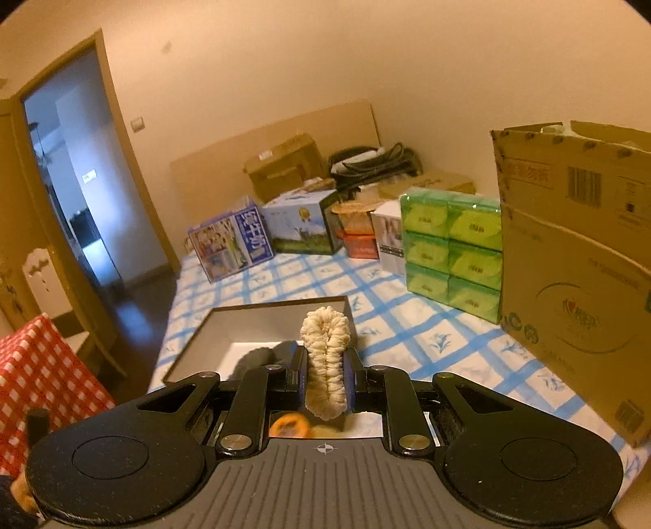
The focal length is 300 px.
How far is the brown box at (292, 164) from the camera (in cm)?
168.2
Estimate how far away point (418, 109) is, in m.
1.322
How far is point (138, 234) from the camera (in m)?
2.688
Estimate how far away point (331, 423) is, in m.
0.465
